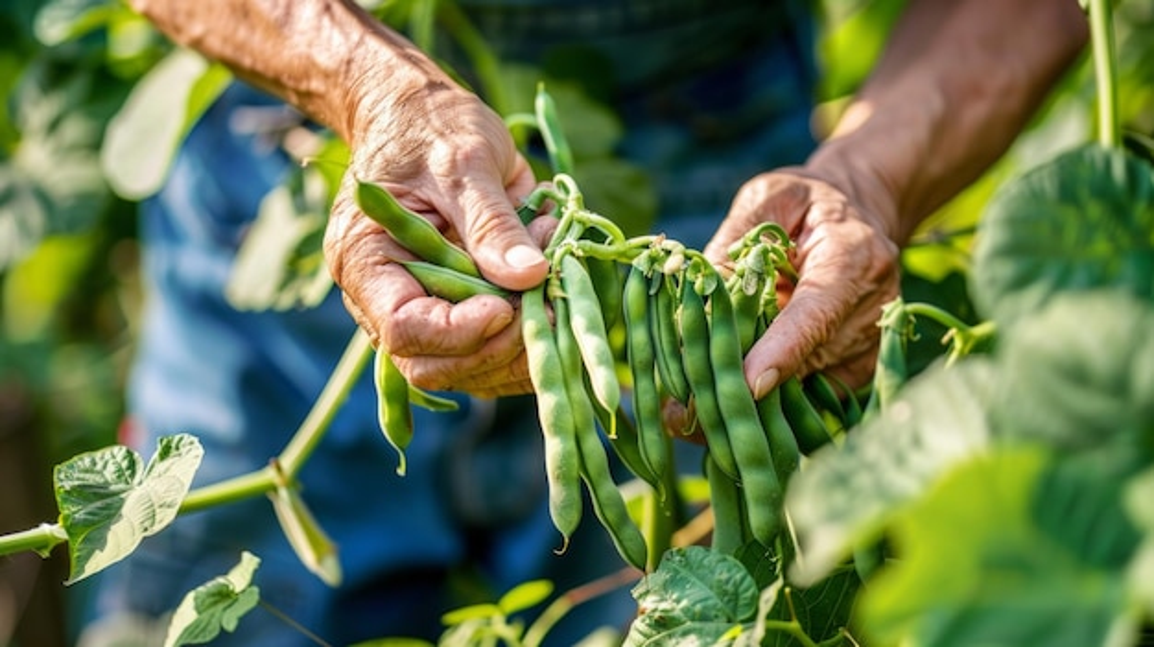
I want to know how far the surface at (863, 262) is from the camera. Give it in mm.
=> About 1163 millimetres.
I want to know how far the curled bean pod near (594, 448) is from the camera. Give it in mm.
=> About 1021 millimetres.
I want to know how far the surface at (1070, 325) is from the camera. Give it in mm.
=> About 752 millimetres.
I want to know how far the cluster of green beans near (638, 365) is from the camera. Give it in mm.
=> About 1028 millimetres.
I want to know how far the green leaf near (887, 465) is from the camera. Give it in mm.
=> About 770 millimetres.
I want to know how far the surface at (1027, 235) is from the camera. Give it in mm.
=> About 846 millimetres.
